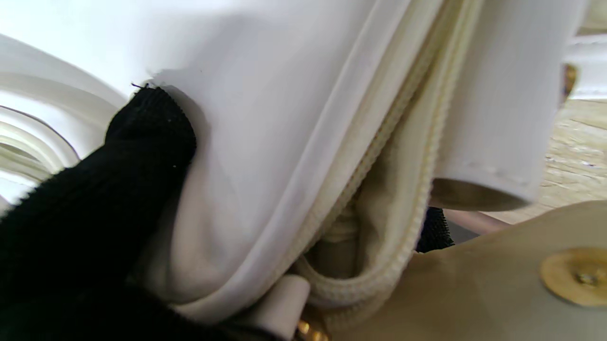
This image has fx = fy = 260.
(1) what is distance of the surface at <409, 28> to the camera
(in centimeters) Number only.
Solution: 6.2
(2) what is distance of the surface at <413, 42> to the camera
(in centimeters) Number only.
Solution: 6.2
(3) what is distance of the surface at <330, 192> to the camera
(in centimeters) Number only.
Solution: 6.5
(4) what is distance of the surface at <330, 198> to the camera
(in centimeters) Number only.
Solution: 6.5
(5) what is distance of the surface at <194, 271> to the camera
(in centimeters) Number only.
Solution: 6.5
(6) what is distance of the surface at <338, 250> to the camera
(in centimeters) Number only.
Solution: 7.4
